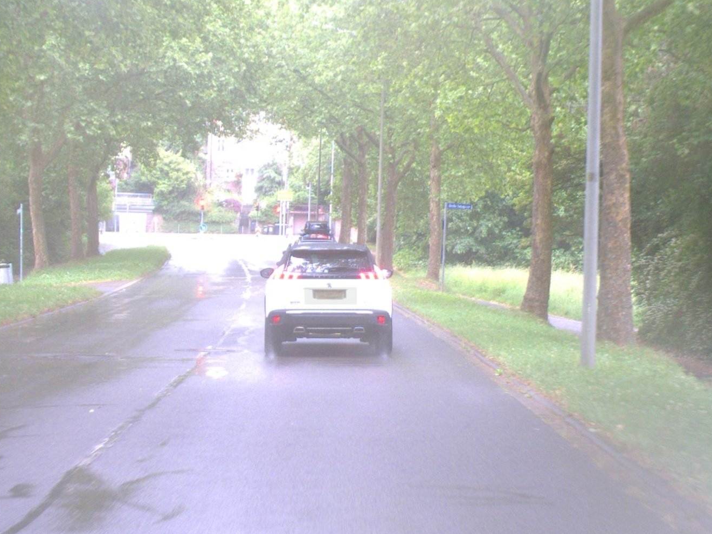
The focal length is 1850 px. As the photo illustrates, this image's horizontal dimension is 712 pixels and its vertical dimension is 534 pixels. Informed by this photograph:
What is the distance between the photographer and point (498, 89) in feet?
165

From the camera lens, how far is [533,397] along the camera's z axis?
1795 cm

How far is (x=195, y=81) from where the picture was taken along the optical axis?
6497 centimetres

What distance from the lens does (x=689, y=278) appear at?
45.3 m

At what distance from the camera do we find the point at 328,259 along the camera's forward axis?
24.4 m

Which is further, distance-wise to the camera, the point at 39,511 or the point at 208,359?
the point at 208,359

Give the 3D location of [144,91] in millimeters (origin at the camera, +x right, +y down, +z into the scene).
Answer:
(-8109, -6645, 70781)

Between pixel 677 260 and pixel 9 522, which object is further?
pixel 677 260

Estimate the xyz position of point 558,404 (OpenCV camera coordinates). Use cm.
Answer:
(191, 129, 1739)

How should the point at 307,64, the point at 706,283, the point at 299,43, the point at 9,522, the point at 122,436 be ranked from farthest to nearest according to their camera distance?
the point at 307,64 → the point at 299,43 → the point at 706,283 → the point at 122,436 → the point at 9,522

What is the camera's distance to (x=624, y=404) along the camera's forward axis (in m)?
16.0

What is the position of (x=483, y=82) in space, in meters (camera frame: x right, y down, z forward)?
(3.46, -4.98, 50.05)

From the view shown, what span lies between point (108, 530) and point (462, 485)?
2.91m

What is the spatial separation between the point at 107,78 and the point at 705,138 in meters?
31.6

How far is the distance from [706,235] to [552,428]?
30.8 metres

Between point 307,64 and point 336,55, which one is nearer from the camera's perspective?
point 336,55

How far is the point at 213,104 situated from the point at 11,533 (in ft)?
204

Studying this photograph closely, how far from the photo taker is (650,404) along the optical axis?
16047 mm

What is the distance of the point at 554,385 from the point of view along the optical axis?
18.8 meters

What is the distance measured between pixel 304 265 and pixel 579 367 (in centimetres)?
572

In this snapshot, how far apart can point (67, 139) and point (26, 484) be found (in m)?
69.3

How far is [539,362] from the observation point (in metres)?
20.9

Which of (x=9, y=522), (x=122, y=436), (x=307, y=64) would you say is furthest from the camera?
(x=307, y=64)
